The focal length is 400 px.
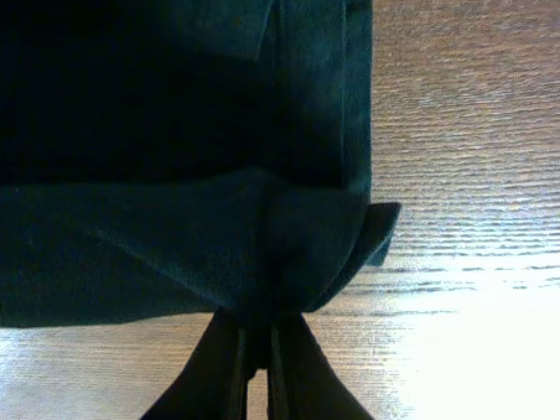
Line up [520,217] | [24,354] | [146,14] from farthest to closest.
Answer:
[24,354]
[520,217]
[146,14]

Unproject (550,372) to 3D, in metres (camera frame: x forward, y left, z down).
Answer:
(0.178, -0.116, 0.070)

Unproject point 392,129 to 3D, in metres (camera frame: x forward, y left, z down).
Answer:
(0.155, -0.042, -0.031)

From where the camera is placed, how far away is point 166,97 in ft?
0.490

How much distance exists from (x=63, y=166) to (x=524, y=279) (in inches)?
7.57

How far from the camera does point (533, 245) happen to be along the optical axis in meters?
0.164

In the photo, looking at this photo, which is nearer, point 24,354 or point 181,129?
point 181,129

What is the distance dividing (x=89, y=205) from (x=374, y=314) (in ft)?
0.415

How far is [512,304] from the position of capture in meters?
0.171

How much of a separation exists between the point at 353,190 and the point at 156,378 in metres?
0.133

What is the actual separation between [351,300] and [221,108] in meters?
0.097

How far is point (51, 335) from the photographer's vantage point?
191 mm

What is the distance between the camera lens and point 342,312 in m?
0.177

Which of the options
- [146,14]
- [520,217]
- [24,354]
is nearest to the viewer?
[146,14]

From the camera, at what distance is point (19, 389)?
0.664 ft

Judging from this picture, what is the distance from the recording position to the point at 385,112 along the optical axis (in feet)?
0.505

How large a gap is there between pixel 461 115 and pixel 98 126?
0.138 metres

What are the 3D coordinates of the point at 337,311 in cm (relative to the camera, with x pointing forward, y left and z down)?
(17.7, -2.5, 4.4)

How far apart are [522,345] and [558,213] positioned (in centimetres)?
5.8

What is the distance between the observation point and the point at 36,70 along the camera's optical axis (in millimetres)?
148

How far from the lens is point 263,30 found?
140 mm

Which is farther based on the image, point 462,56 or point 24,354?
point 24,354

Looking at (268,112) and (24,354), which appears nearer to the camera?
(268,112)
